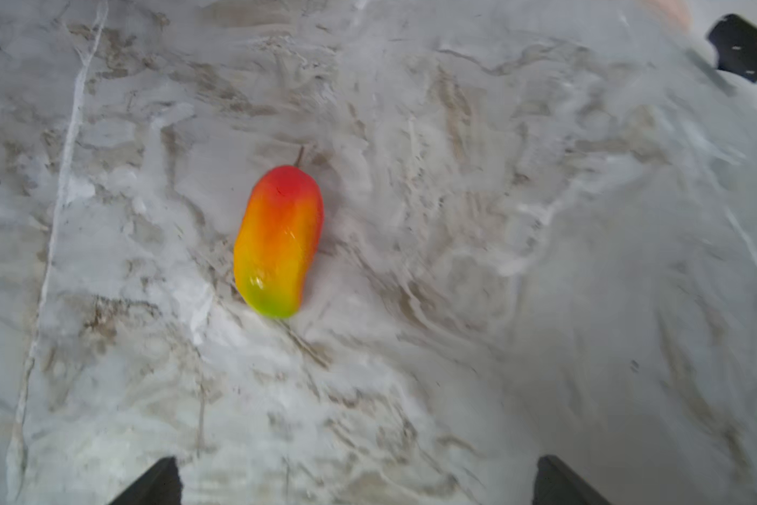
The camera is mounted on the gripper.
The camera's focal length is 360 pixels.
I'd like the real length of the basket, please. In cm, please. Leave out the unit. Not in frame.
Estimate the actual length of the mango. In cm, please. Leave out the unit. 7.7
